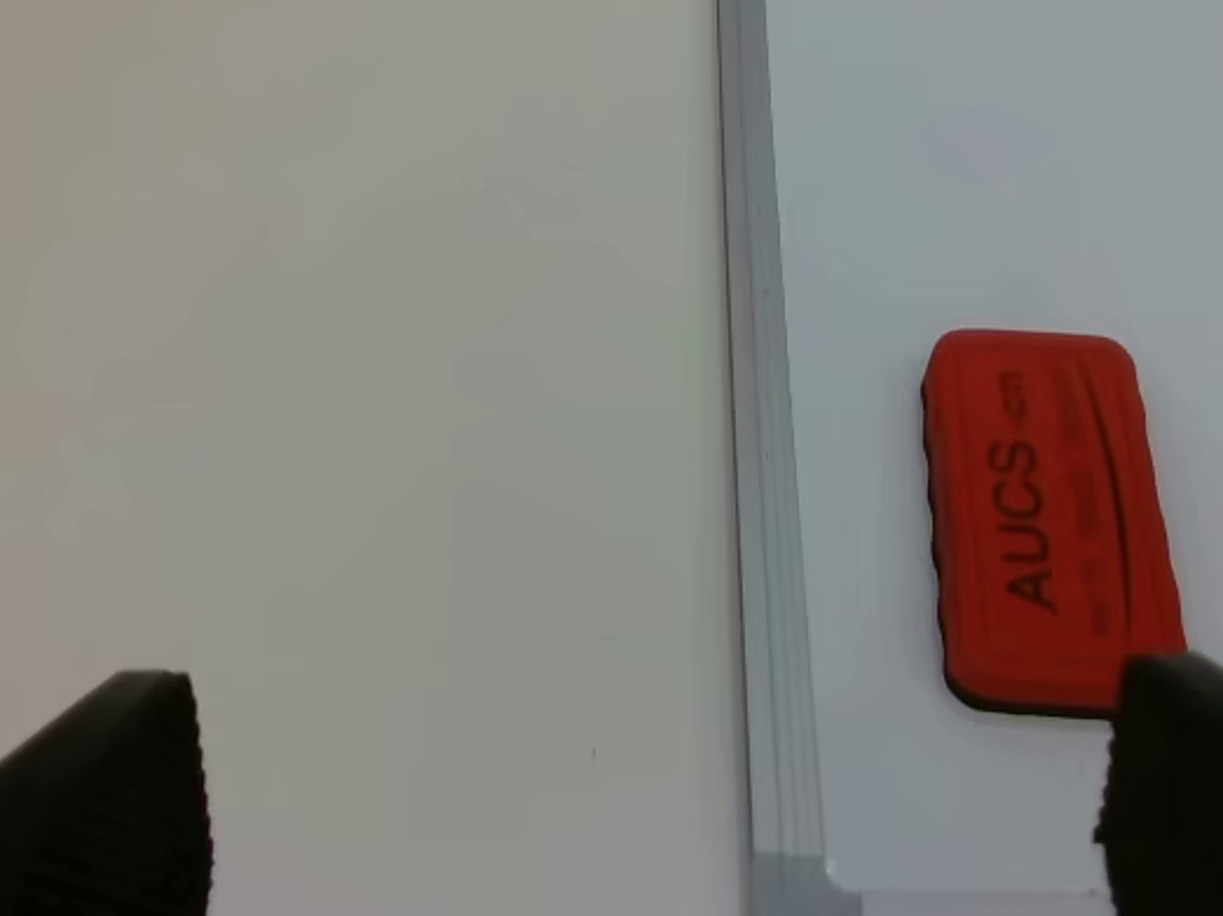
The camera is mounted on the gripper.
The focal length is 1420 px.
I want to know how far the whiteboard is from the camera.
~48.3 cm
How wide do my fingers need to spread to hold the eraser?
~5.7 cm
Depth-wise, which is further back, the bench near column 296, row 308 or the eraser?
the bench
